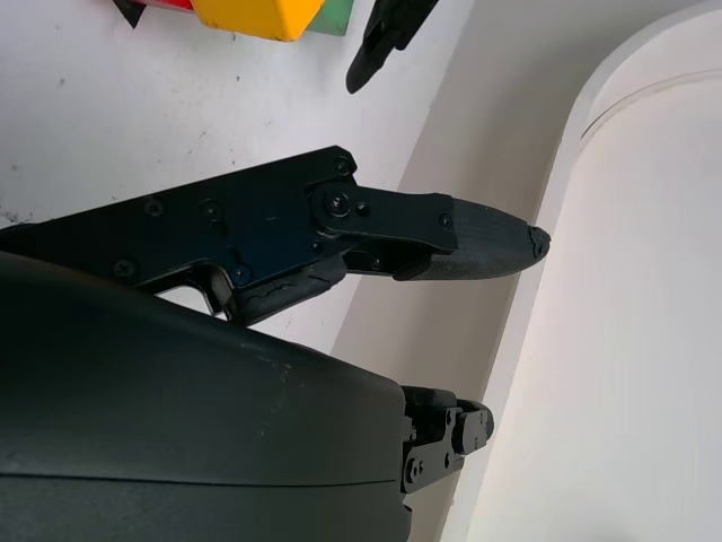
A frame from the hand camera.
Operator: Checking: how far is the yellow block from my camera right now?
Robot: 0.176 meters
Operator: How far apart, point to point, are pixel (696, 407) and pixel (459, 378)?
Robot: 0.352 meters
